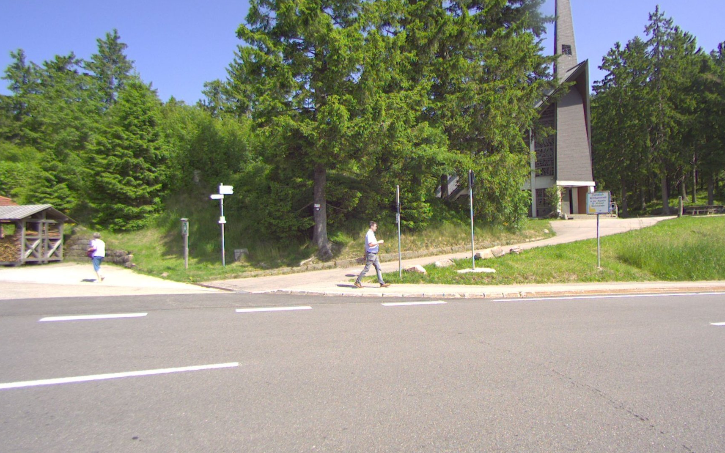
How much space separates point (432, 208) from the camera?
21.6m

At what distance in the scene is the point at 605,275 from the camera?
14310 millimetres

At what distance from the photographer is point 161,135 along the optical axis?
25486 millimetres

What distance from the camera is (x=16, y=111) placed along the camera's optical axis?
56.3 meters

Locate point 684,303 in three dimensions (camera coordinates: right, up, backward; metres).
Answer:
(7.14, -1.64, -9.01)

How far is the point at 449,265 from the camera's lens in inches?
546

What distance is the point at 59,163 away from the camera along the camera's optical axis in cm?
2488

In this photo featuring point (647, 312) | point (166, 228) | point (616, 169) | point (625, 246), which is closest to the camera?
point (647, 312)

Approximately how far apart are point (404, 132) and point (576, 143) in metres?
26.2

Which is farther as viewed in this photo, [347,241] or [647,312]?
[347,241]

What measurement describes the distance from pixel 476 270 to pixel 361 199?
6.92m

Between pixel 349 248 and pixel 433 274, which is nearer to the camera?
pixel 433 274

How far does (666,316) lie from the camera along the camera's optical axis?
7.48 m

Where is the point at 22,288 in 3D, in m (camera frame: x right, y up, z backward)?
(-9.32, -1.64, -11.80)

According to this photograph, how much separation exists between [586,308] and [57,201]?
28141 mm

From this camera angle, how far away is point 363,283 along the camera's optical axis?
11.9 meters

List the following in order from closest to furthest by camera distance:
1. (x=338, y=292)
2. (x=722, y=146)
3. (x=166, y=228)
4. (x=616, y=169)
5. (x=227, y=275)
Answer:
(x=338, y=292)
(x=227, y=275)
(x=166, y=228)
(x=722, y=146)
(x=616, y=169)

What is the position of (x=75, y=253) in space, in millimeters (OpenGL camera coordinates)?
(-15039, -1347, -22487)

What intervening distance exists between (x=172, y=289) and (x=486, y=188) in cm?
1477

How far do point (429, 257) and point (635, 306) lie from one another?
8575 mm

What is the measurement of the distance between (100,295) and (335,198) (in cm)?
1238

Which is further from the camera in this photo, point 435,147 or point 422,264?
point 435,147

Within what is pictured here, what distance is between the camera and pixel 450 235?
19.9 meters
